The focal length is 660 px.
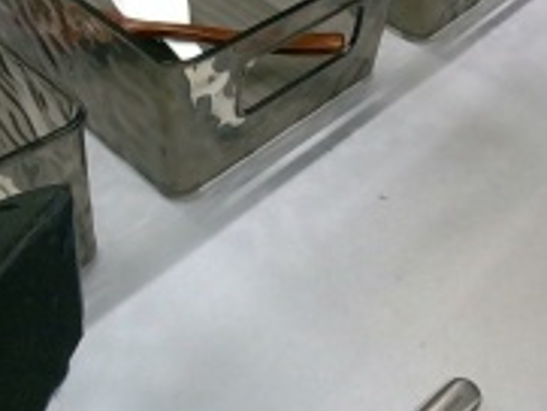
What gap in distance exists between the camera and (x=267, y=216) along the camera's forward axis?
0.293 metres

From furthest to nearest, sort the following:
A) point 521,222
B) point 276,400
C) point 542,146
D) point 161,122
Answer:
point 542,146 > point 521,222 > point 161,122 > point 276,400

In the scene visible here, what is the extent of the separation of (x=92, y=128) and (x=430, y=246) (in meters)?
0.166

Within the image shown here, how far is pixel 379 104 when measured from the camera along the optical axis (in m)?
0.351

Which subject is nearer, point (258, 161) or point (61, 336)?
point (61, 336)

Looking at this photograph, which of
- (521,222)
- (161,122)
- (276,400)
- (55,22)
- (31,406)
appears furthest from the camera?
(521,222)

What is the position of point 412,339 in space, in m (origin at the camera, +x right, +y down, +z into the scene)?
(0.055, 0.052, 0.260)

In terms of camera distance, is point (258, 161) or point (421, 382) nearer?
point (421, 382)

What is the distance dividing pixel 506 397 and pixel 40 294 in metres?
0.209

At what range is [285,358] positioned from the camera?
0.817 ft

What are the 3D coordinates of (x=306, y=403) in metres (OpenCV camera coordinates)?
(0.012, 0.070, 0.238)

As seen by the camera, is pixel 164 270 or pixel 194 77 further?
pixel 164 270

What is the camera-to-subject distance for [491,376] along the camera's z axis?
0.829ft

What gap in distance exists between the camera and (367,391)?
243 millimetres

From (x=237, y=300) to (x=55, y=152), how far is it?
0.094 m

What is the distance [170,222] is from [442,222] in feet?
0.403

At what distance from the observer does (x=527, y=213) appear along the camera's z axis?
310 mm

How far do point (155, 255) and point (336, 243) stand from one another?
0.078 meters

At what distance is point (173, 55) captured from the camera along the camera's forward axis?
1.120ft

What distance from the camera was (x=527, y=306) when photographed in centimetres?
27.5

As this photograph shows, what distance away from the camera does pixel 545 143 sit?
344 millimetres

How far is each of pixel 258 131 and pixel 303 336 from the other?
101 millimetres

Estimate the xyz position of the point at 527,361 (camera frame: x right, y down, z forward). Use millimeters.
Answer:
(99, 60, 258)
